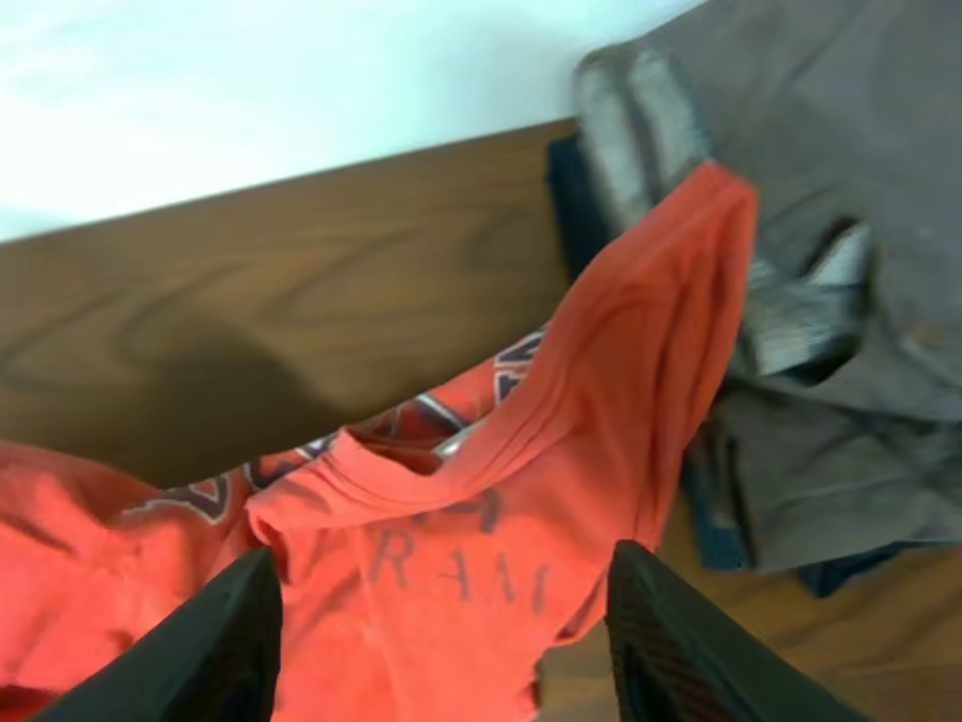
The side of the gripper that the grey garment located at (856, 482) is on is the right.
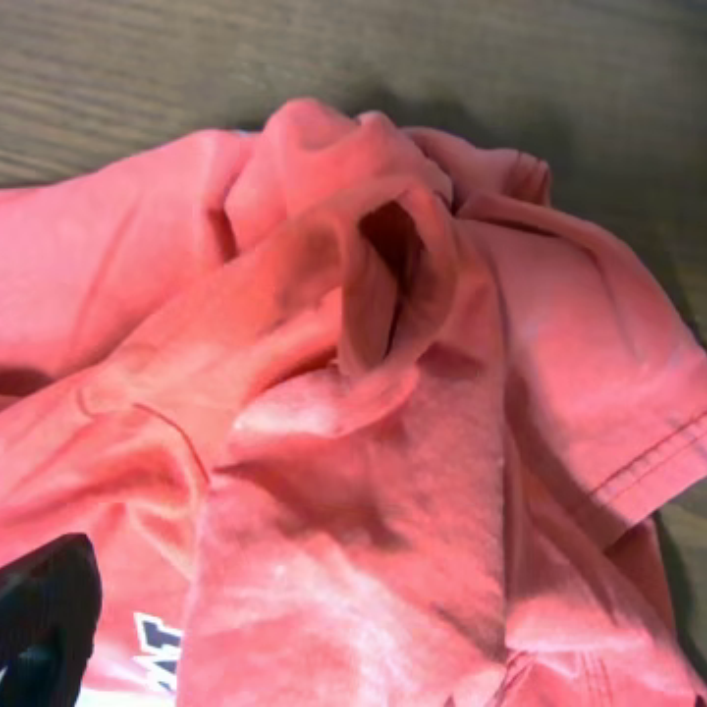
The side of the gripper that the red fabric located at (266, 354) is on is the left.
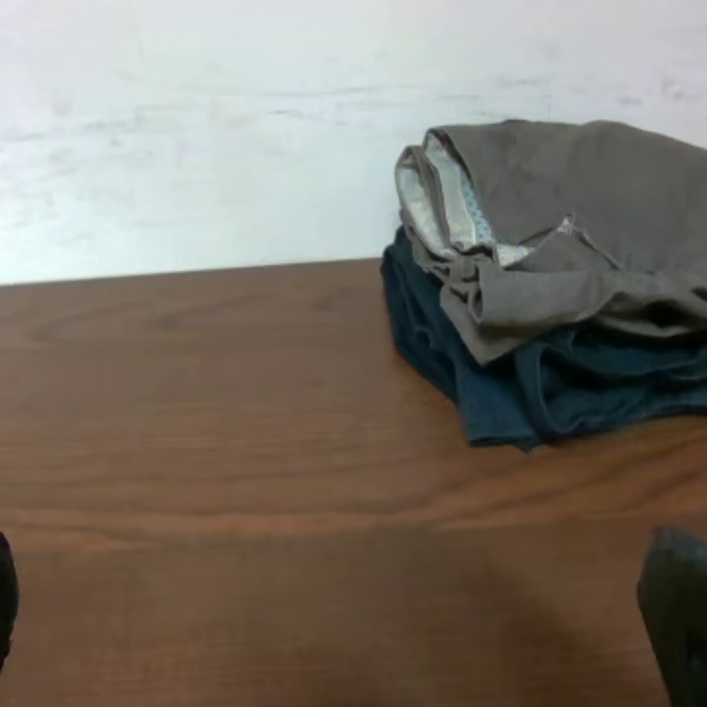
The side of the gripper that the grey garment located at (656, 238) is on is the right.
